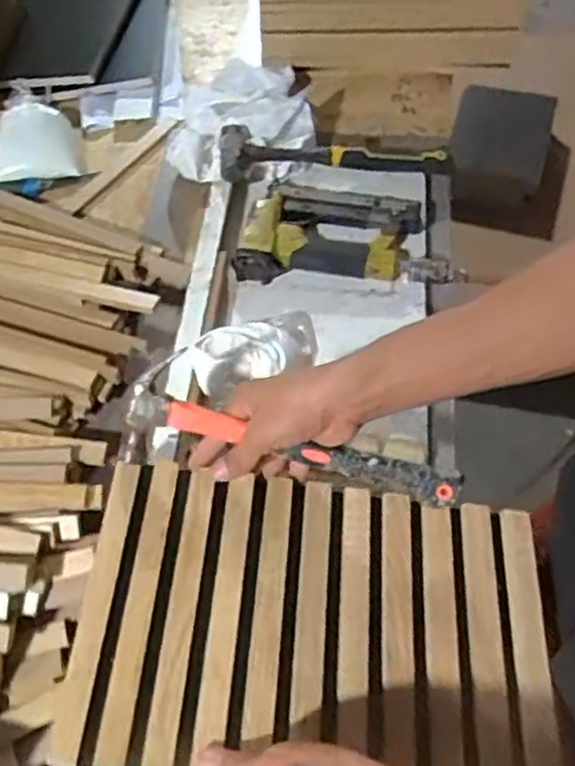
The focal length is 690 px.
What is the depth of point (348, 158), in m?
0.807
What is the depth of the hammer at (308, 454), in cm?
54.6
